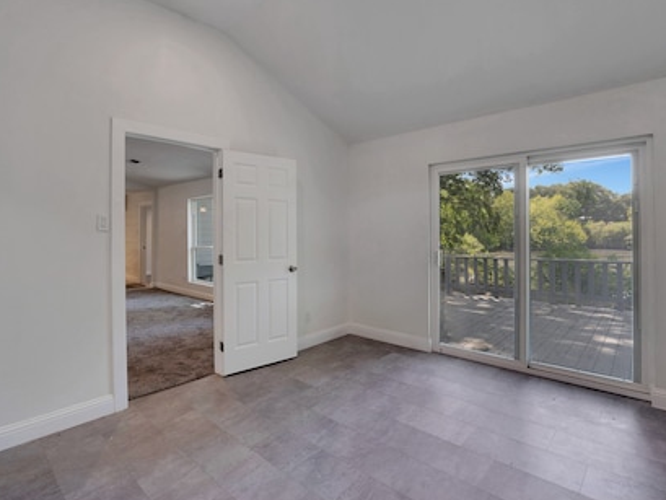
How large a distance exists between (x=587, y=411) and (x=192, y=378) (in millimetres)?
3027

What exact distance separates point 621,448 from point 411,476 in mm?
1311

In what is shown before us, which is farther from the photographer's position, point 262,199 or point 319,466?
point 262,199

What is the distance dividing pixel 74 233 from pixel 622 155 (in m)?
4.12

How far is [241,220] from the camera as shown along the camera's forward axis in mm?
3326

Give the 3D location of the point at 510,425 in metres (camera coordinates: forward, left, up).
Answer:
(2.58, -1.14, -1.14)

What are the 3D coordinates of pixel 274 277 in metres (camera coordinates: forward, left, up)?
(3.59, 0.59, -0.26)

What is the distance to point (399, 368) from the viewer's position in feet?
11.6

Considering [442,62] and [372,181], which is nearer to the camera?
[442,62]

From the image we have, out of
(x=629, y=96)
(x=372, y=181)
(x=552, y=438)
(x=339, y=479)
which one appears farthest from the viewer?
(x=372, y=181)

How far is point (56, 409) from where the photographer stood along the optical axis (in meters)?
2.34

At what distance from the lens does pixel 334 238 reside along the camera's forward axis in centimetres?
446

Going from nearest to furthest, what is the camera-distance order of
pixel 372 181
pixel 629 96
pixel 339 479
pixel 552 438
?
pixel 339 479
pixel 552 438
pixel 629 96
pixel 372 181

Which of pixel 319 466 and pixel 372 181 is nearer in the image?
pixel 319 466

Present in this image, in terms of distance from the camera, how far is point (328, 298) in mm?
4388

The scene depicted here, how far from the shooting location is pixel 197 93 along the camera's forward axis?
3017mm

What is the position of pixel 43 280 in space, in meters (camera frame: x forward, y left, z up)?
(2.25, 1.86, -0.19)

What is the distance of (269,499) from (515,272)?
2.82m

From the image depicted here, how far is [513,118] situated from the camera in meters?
3.41

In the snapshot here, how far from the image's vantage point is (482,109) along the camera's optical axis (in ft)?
11.5

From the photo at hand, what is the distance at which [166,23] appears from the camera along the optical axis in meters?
2.79

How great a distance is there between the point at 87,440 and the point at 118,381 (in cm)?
42

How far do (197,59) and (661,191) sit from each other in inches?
145
